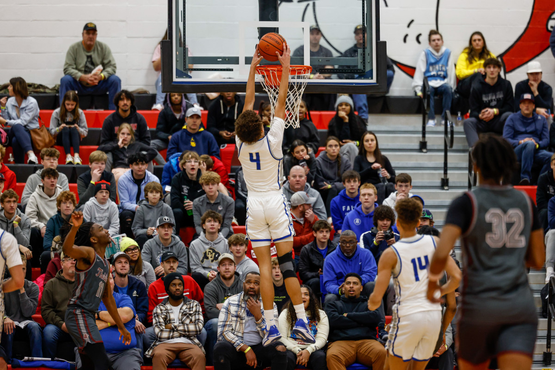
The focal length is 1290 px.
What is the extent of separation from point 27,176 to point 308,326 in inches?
365

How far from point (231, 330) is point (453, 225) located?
7.91m

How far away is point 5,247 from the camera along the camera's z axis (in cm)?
1031

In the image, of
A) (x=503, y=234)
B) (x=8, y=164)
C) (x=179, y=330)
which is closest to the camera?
(x=503, y=234)

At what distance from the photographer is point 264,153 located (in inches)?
501

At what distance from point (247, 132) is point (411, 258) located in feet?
9.51

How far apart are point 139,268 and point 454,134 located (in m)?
10.4

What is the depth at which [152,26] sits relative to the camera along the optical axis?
1123 inches

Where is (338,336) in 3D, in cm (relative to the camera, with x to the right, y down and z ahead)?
(76, 187, 1596)

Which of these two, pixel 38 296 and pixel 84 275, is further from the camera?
pixel 38 296

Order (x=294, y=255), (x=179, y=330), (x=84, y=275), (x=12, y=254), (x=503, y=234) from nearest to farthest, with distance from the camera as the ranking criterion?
(x=503, y=234)
(x=12, y=254)
(x=84, y=275)
(x=179, y=330)
(x=294, y=255)

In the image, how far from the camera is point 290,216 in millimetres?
13039

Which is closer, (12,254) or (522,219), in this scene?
(522,219)

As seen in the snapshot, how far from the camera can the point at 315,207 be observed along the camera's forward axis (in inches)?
775

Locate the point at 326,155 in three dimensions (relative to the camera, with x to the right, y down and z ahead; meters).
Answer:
(0.81, -0.50, 21.53)

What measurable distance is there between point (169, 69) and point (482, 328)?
772 cm

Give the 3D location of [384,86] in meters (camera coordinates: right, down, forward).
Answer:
(1.28, -1.17, 15.45)

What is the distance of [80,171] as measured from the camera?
72.3 ft

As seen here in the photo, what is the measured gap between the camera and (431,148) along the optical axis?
83.1ft

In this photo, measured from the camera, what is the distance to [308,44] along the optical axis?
15.6 m

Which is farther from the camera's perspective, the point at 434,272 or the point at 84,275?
the point at 84,275

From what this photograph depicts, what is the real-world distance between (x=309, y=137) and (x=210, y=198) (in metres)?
4.06

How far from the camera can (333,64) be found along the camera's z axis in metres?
15.7
